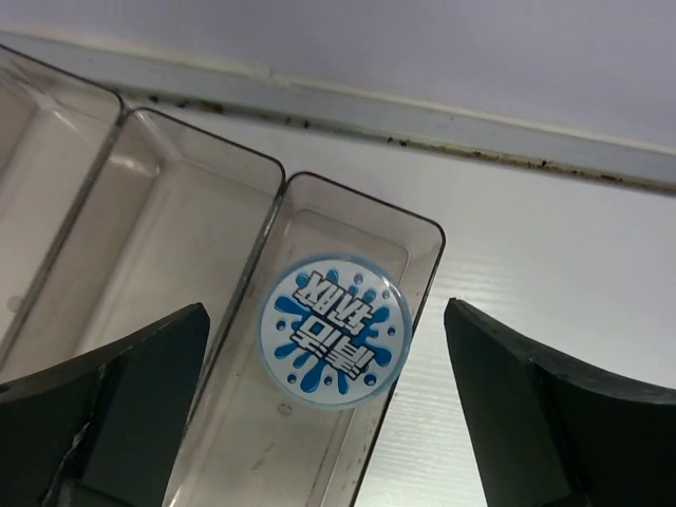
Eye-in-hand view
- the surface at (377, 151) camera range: 25.9 centimetres
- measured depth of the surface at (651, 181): 27.5 centimetres
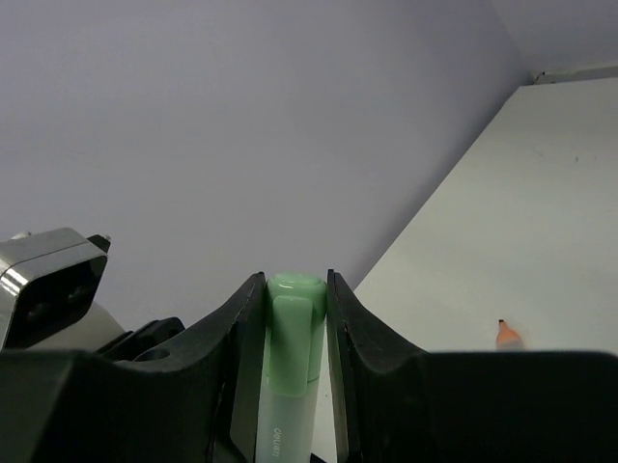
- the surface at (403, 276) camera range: 53.9 centimetres
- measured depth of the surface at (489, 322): 40.4 centimetres
